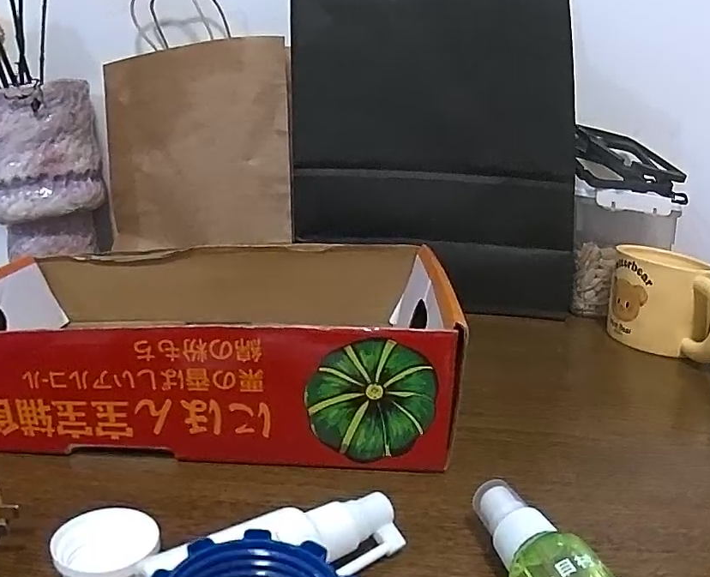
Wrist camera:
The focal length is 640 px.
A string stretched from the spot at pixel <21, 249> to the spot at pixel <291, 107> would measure 319 millimetres.
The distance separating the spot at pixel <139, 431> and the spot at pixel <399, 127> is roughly 375 millimetres.
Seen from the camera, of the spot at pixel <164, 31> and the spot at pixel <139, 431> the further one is the spot at pixel <164, 31>.
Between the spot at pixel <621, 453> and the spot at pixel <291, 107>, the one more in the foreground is the spot at pixel <621, 453>.
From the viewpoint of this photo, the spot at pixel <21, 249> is 615 millimetres away.
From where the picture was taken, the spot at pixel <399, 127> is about 561 millimetres away.
